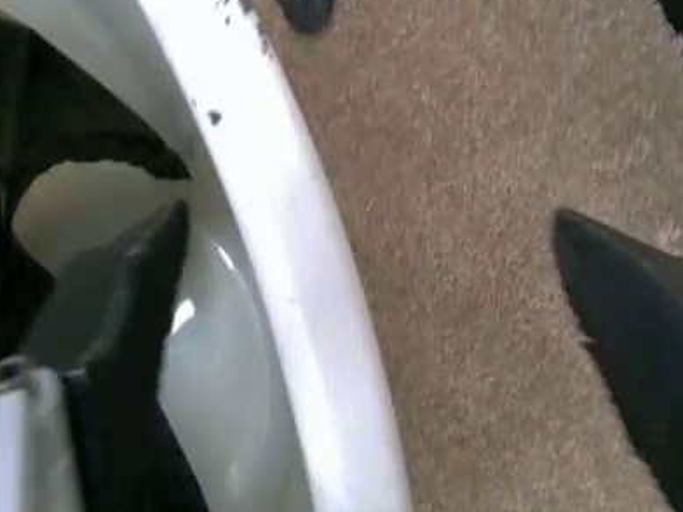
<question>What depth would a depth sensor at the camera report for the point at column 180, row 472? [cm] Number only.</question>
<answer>31.2</answer>
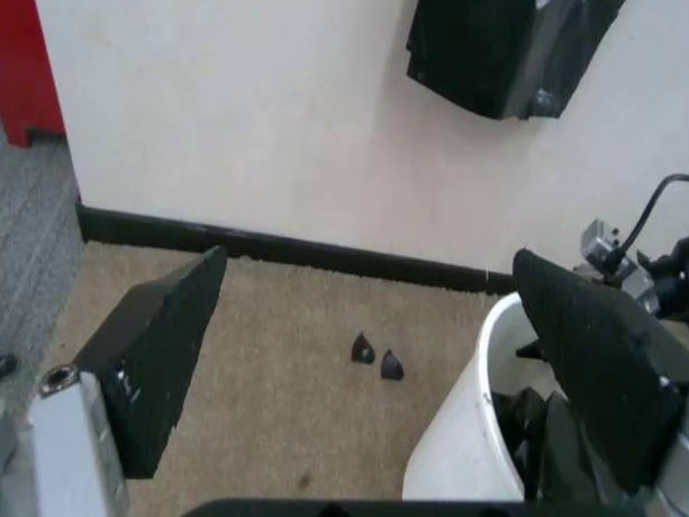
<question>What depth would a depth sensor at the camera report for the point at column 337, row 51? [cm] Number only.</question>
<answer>49.0</answer>
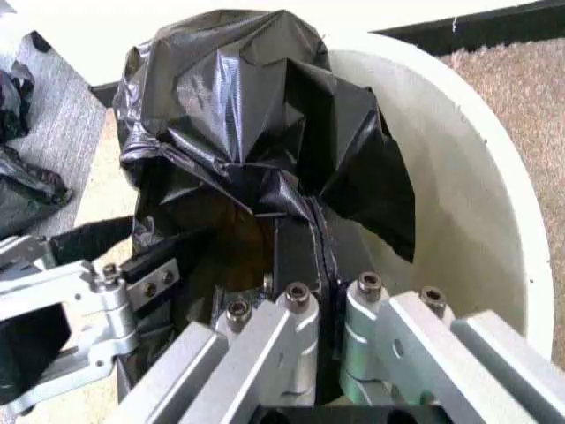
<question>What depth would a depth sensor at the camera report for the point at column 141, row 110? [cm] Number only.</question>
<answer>16.9</answer>
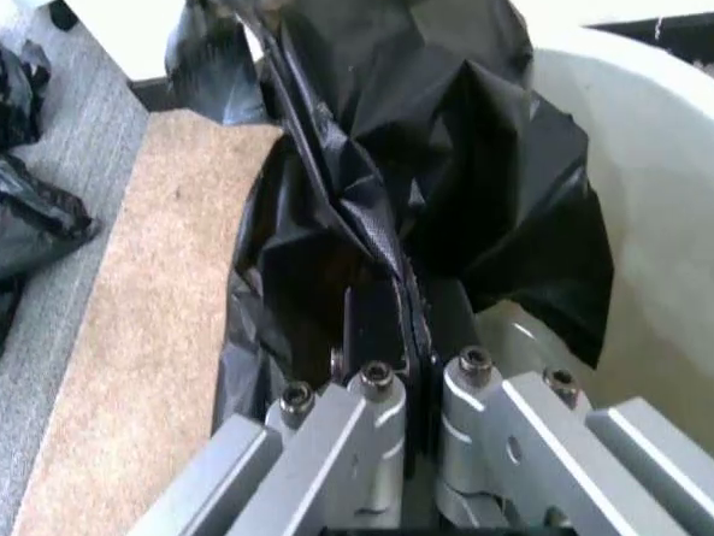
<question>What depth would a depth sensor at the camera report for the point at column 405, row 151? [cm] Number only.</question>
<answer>13.6</answer>
